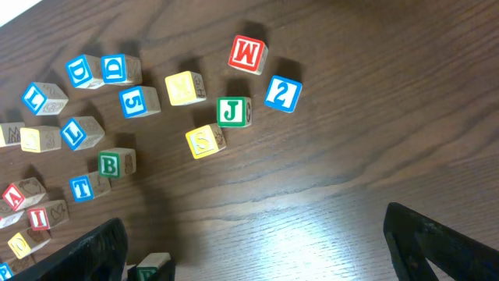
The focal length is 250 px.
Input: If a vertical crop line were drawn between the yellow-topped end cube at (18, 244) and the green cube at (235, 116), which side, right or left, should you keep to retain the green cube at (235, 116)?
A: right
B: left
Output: A
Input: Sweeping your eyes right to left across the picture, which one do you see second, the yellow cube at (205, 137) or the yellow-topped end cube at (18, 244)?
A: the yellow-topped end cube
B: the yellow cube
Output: A
